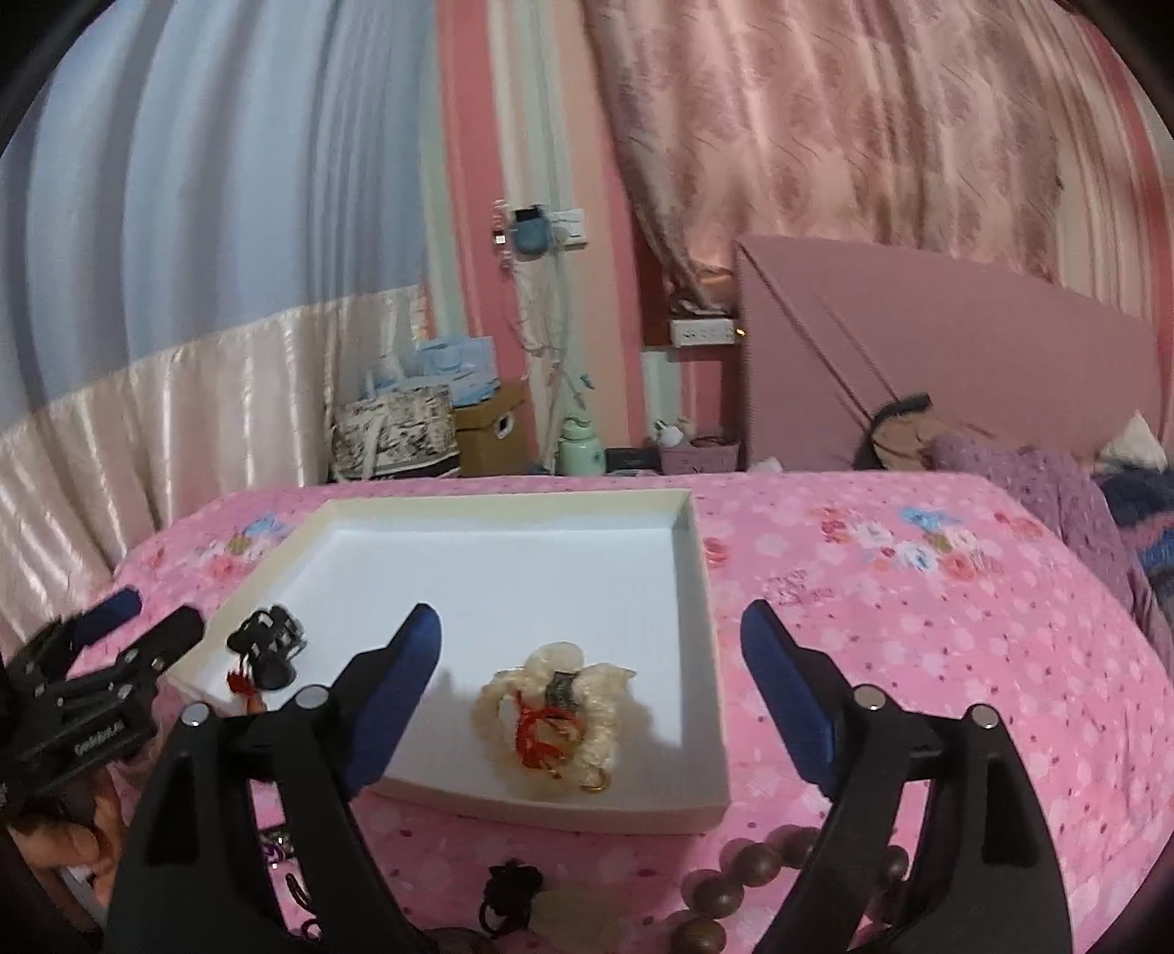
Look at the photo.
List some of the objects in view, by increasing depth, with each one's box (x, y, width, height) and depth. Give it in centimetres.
- red string: [515, 691, 68, 80], 16.4 cm
- cream hair scrunchie: [472, 642, 163, 156], 18.5 cm
- red string: [227, 657, 39, 57], 19.9 cm
- black hair claw clip: [227, 605, 79, 86], 21.2 cm
- white shallow box: [172, 489, 557, 345], 29.9 cm
- patterned fabric bag: [332, 386, 127, 95], 74.4 cm
- brown cardboard box: [453, 382, 76, 95], 95.5 cm
- white power strip: [671, 317, 69, 31], 96.8 cm
- pink basket: [660, 432, 80, 44], 100.8 cm

